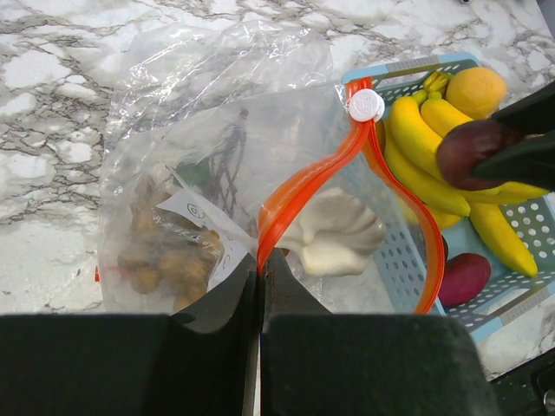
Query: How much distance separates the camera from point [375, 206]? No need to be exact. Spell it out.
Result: three hundred forty millimetres
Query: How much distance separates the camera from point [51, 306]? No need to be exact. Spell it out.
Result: two hundred ninety-three millimetres
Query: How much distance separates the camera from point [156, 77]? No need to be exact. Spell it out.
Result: three hundred seventy-four millimetres
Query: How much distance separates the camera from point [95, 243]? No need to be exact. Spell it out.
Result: three hundred sixteen millimetres
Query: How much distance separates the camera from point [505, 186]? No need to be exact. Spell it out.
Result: three hundred forty-three millimetres
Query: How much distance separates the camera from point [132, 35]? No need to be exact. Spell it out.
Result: three hundred seventy-seven millimetres
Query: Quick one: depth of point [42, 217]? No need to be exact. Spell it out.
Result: three hundred eight millimetres
